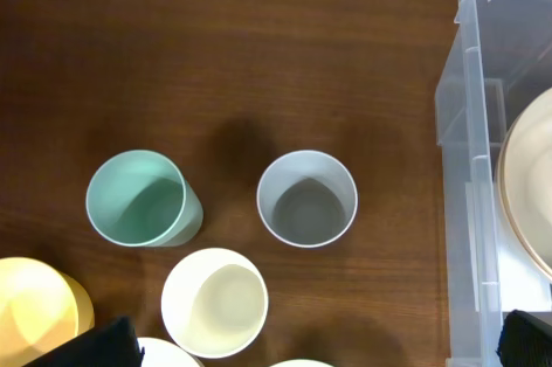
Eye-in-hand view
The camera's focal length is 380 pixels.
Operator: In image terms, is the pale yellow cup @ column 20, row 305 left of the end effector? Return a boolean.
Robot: true
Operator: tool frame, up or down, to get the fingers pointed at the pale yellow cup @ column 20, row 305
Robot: down
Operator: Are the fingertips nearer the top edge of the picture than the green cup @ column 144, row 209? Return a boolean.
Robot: false
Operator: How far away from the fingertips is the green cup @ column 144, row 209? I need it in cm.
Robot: around 31.8 centimeters
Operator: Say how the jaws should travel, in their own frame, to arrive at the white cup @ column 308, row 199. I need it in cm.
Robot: left by 1.5 centimeters, down by 9.3 centimeters, forward by 26.7 centimeters
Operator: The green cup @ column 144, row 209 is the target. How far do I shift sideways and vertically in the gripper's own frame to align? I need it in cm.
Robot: left by 17.1 centimeters, down by 9.6 centimeters
